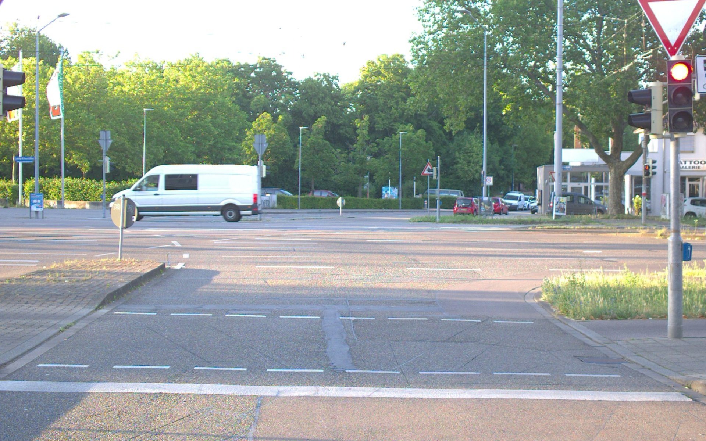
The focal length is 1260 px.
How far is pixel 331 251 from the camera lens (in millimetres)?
29706

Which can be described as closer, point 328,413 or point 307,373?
point 328,413

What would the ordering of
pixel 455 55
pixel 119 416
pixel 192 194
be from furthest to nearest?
pixel 455 55
pixel 192 194
pixel 119 416

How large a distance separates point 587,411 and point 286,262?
1703cm

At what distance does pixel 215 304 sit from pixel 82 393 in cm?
743

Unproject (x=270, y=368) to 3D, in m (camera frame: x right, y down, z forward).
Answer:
(-0.73, 1.39, 11.56)

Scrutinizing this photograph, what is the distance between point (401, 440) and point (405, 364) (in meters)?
3.88

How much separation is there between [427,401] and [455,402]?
0.22m

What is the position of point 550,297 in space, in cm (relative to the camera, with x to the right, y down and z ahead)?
(313, 127, 1972)

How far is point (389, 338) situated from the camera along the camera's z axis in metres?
14.2

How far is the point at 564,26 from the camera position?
218 ft

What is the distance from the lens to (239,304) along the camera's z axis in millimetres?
17348

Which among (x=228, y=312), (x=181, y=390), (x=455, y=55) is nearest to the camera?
(x=181, y=390)

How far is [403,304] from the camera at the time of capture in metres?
18.1

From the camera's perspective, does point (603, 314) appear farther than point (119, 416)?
Yes

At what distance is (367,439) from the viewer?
837 cm

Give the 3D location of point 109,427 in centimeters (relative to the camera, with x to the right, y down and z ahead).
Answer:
(-163, 142, 852)

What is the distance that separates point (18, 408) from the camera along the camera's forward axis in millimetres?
9119

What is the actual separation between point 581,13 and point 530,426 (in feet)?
186

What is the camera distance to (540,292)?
67.7 ft

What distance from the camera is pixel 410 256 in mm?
28649

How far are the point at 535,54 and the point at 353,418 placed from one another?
193 feet
